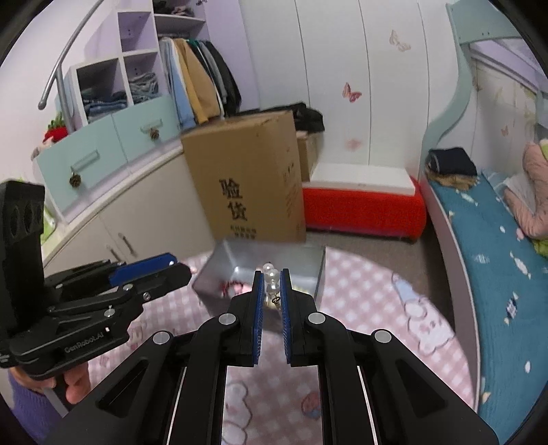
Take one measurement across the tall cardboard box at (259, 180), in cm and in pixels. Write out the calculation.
True size ~ 52.5 cm
Edges: (196, 188), (300, 175)
Size in the image = sqrt((300 - 196)**2 + (188 - 175)**2) = 105 px
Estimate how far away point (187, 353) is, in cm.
6.5
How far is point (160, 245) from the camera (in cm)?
85.9
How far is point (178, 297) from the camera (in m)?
0.305
